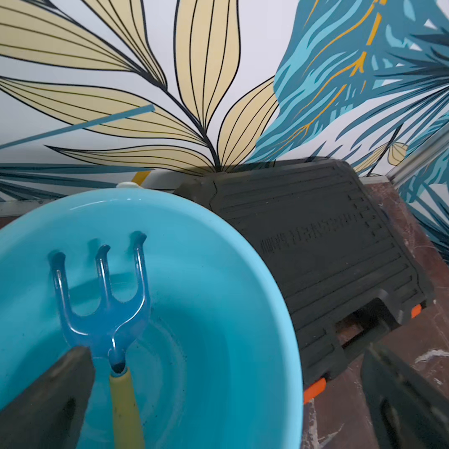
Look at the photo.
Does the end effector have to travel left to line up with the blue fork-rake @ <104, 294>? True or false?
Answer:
true
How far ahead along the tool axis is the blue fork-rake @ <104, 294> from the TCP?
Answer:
~11.5 centimeters
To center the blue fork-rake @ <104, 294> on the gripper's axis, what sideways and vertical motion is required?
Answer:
10.3 centimeters left, then 8.8 centimeters down
